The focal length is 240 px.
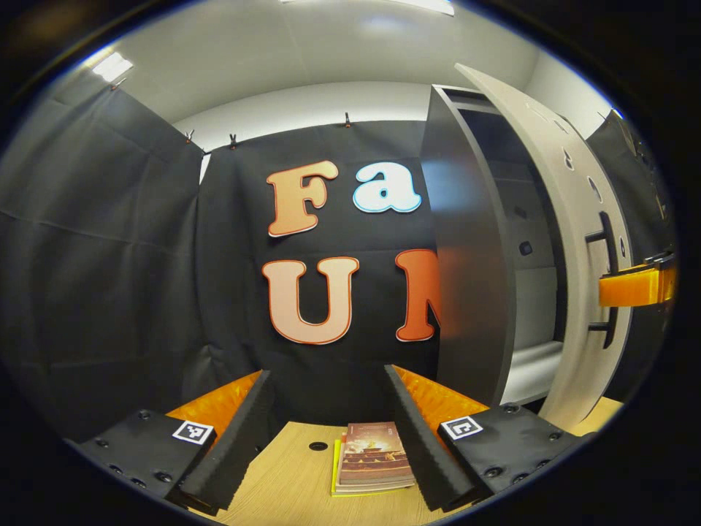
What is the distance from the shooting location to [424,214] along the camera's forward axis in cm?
70.6

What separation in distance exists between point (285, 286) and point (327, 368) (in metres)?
0.326

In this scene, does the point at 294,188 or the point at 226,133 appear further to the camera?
the point at 226,133

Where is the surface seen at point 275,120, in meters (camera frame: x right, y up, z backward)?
(-0.513, 1.195, -1.347)

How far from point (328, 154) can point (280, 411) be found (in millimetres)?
1128

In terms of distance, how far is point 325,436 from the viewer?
54.4cm

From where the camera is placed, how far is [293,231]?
0.748m

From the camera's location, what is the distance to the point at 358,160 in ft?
2.650

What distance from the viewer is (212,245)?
0.728 meters

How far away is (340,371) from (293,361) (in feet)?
0.521

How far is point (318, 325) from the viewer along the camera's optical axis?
2.204 ft

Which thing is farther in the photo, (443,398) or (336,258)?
(336,258)

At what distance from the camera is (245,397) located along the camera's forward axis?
3.69 inches

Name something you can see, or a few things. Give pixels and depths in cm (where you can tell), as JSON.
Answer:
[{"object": "light wooden table", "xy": [296, 482]}, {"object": "dark cabinet", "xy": [471, 292], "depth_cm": 37.3}]

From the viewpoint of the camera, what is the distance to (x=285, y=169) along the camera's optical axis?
0.823m

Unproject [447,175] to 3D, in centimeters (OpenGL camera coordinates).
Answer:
(20.5, 20.1, -41.9)

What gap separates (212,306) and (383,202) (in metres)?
0.699

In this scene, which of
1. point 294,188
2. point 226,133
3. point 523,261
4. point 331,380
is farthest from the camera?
point 226,133
